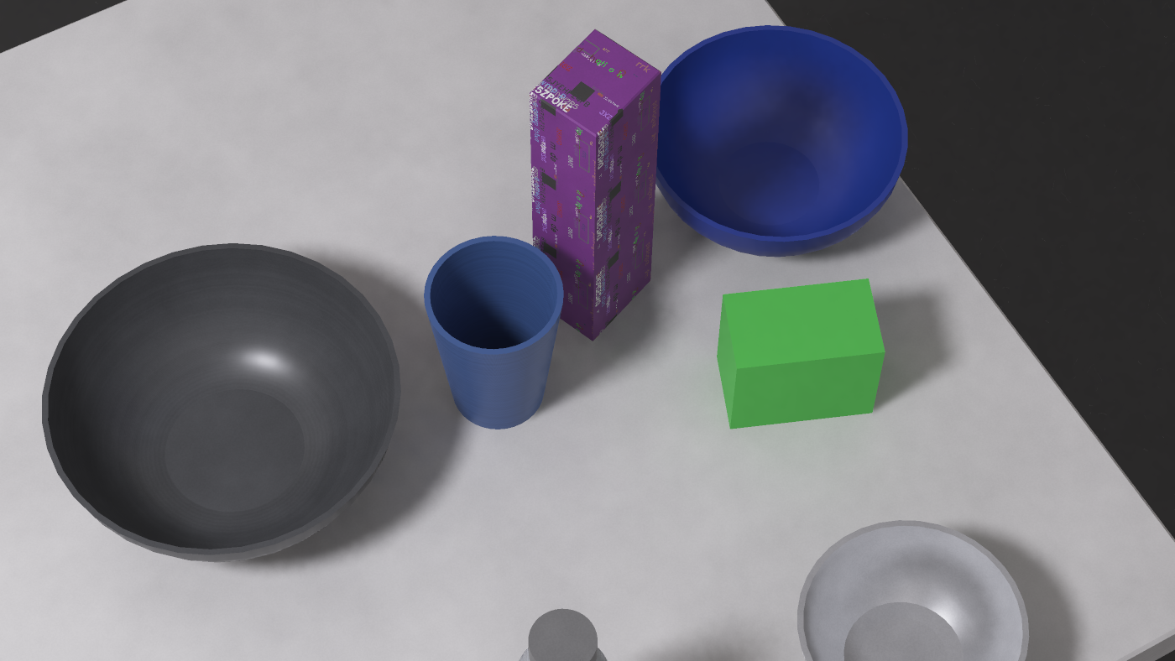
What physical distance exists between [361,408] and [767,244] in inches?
8.79

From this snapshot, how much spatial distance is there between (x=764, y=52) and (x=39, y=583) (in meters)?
0.476

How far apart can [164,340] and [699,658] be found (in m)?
0.318

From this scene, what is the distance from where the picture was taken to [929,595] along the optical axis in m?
1.250

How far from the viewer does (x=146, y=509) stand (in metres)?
1.267

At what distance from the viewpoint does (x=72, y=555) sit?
1.268 metres

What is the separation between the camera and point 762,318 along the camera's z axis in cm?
126.9

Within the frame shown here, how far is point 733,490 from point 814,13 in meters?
1.284

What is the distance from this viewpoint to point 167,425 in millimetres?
1301

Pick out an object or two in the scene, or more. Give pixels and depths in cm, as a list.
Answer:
- cup (495, 314): 130.1 cm
- bowl (221, 402): 130.9 cm

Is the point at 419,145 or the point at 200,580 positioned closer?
the point at 200,580

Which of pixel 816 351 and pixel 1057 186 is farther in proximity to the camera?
pixel 1057 186

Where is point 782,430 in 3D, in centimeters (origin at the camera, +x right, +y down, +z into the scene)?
(10.0, 5.1, 130.7)

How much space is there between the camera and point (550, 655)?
1.099 metres

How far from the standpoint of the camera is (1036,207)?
2.386 metres

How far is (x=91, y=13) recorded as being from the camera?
2496 millimetres

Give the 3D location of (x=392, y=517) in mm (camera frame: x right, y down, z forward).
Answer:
(-98, 94, 1280)

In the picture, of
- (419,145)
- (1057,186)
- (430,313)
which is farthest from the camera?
(1057,186)
